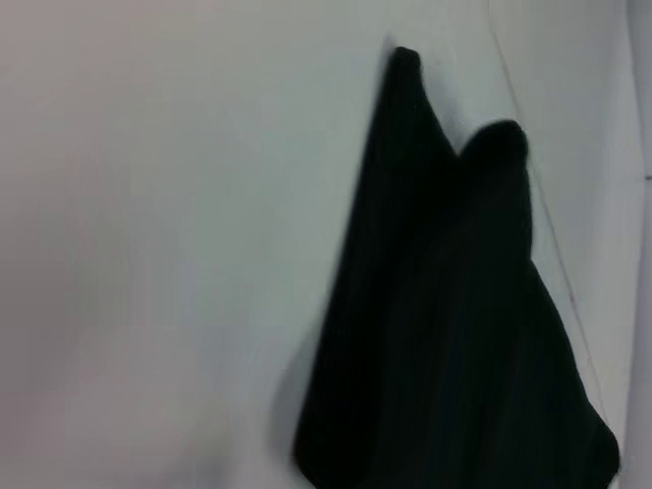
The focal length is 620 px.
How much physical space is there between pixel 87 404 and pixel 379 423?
4.91 inches

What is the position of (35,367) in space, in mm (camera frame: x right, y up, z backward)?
(-59, -25, -131)

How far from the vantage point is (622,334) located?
35.51 inches

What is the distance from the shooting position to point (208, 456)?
0.175 m

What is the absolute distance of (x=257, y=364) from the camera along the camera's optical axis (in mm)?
194

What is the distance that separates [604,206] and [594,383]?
0.214 metres

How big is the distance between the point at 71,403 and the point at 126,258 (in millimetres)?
35

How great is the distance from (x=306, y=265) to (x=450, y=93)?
0.170m

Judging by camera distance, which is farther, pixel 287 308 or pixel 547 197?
pixel 547 197

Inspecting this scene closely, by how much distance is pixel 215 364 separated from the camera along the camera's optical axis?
178 mm

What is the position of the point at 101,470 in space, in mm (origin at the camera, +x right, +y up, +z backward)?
(-50, -51, -145)

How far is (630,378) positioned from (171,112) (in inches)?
38.92

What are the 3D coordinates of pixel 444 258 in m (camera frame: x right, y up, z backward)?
(0.057, -0.005, -0.284)

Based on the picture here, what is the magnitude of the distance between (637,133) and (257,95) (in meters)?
1.015

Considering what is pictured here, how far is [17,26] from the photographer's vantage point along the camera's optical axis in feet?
0.423

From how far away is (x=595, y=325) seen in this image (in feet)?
2.379

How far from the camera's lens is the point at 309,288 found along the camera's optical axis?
22.0cm

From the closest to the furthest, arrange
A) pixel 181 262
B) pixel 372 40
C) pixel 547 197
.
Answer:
1. pixel 181 262
2. pixel 372 40
3. pixel 547 197

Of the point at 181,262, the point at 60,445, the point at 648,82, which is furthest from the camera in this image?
the point at 648,82

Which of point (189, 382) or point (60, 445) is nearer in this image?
point (60, 445)

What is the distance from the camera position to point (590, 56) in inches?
27.31

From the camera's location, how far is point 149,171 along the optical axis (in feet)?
0.519

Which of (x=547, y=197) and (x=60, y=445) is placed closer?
(x=60, y=445)
